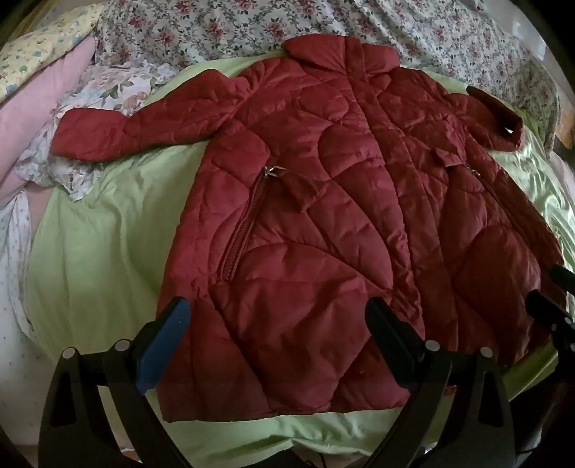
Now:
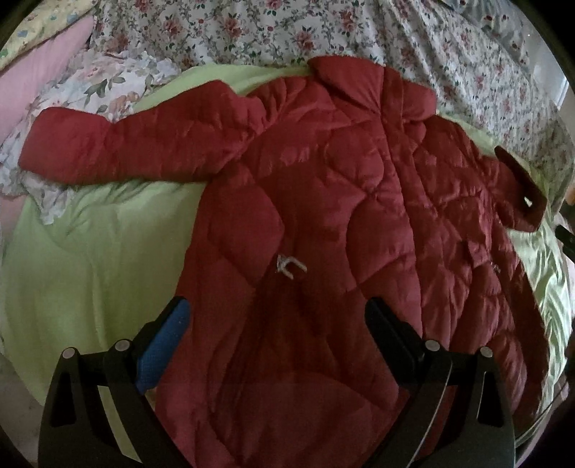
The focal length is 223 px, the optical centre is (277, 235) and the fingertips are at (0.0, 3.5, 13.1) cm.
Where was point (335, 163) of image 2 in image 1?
[305, 107]
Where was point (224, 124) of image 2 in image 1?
[219, 97]
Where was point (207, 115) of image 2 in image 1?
[205, 94]
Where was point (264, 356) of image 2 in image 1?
[257, 235]
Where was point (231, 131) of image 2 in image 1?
[225, 100]
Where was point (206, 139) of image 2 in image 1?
[206, 109]
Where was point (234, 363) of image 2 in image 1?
[232, 243]
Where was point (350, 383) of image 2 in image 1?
[338, 255]
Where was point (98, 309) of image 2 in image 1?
[124, 244]
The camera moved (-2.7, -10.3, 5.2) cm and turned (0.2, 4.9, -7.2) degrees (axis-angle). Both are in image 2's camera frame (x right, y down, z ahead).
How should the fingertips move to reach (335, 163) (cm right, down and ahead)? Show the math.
Same point in image 1: (305, 107)
Lens distortion: too large to triangulate
Estimated depth ≈ 25.3 cm
Right of the camera ≈ 6.9 cm
Down from the camera ≈ -8.7 cm
From the fingertips = (right, down, depth) - fingertips = (6.9, -8.7, 25.3) - (0.0, 3.5, 13.1) = (6.9, -12.2, 12.2) cm
If I closed now, would that point be between the fingertips? no
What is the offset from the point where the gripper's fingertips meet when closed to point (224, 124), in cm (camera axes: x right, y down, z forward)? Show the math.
Same point in image 1: (219, 97)
Lens distortion: too large to triangulate
Estimated depth ≈ 25.6 cm
Right of the camera ≈ -6.9 cm
Down from the camera ≈ -14.4 cm
From the fingertips = (right, down, depth) - fingertips = (-6.9, -14.4, 25.6) - (0.0, 3.5, 13.1) = (-6.9, -17.9, 12.5) cm
If I closed now, would that point be between the fingertips? no
